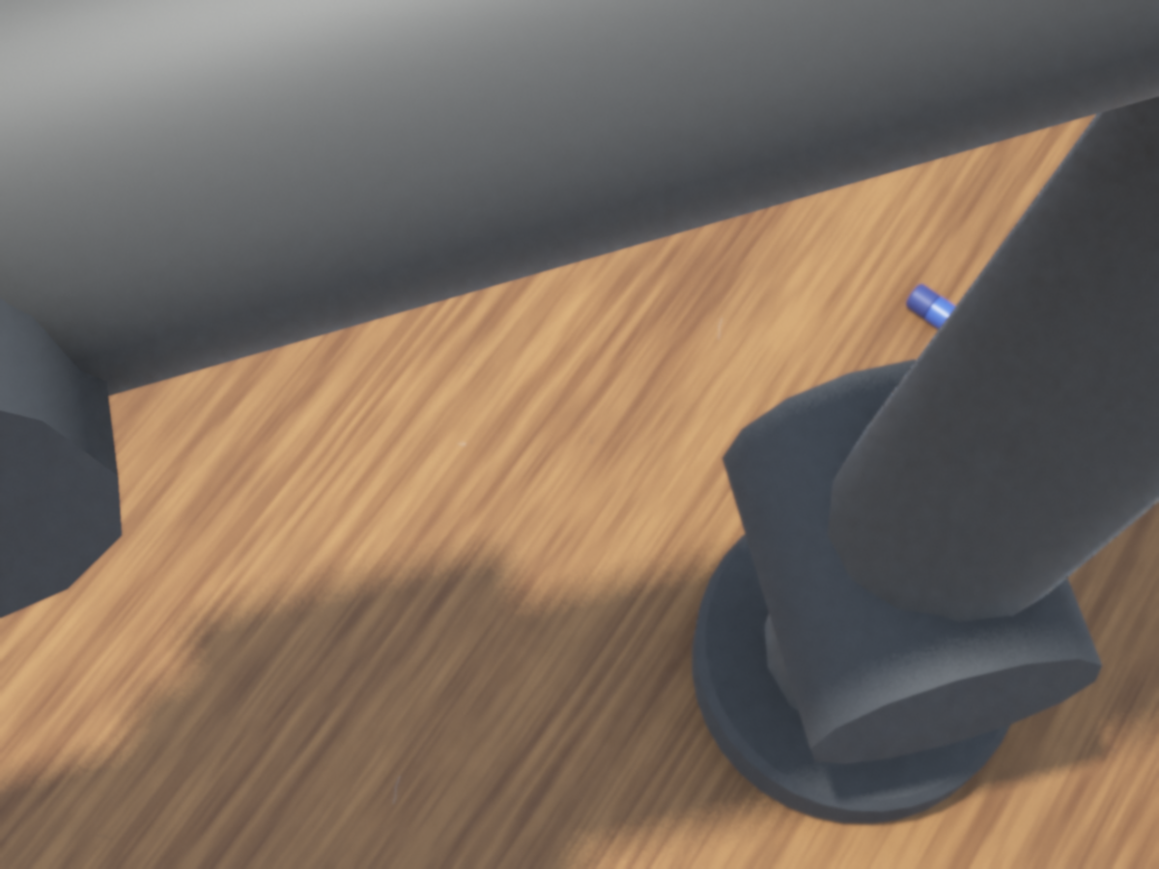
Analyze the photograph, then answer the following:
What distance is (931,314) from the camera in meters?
0.78

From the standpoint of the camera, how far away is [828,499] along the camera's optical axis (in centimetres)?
55.3

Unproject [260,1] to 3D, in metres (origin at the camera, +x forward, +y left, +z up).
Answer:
(0.229, 0.047, 0.064)

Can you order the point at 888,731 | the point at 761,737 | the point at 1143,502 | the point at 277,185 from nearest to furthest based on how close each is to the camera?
the point at 277,185, the point at 1143,502, the point at 888,731, the point at 761,737

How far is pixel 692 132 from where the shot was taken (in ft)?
0.78

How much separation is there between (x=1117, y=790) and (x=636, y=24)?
0.56m

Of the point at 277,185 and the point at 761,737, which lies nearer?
the point at 277,185

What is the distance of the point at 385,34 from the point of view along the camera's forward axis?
22.8cm

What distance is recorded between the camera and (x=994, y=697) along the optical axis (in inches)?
21.84

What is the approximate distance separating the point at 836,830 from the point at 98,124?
53.1 centimetres

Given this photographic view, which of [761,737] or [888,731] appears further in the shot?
[761,737]

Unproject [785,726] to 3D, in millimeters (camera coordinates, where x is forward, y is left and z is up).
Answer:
(663, -88, -125)

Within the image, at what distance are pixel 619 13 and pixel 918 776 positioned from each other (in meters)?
0.49

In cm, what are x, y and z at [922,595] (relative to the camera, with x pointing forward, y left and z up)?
(51.7, -11.4, -5.4)

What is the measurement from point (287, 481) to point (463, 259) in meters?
0.52

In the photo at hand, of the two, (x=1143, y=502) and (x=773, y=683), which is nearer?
(x=1143, y=502)

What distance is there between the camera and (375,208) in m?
0.24

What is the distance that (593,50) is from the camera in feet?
0.75

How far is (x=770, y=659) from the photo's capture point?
66.6 centimetres

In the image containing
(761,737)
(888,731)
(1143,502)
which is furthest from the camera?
(761,737)

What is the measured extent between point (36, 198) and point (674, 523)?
52.7 cm

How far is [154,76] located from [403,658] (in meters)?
0.51

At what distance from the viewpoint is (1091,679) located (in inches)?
22.30
